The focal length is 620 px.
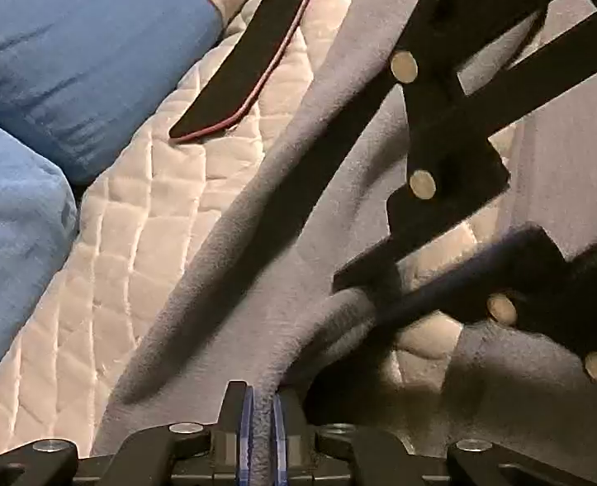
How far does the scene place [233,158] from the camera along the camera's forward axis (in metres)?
0.368

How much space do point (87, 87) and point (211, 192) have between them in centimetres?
16.4

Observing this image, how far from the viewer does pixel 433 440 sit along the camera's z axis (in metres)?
0.173

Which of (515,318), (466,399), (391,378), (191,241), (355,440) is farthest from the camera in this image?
(191,241)

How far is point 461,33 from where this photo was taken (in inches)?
4.69

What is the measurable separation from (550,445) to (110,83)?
0.401 meters

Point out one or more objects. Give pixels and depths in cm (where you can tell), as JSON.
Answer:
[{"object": "white quilted cover", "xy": [95, 297], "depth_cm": 35.7}, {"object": "grey fleece garment", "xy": [227, 264]}]

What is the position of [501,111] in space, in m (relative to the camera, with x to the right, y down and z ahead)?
(0.042, -0.027, 0.120)

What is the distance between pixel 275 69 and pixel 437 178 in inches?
11.58

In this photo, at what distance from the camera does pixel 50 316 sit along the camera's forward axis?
0.388 m

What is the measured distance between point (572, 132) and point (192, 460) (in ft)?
0.542

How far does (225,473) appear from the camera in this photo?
0.345ft

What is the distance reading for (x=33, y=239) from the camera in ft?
1.340

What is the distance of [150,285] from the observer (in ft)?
1.057

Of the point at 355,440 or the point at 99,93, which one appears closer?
the point at 355,440

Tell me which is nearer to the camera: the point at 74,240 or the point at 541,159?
the point at 541,159

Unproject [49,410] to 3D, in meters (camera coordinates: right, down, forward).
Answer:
(-0.148, 0.100, 0.337)

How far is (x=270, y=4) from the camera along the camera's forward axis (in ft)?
1.499
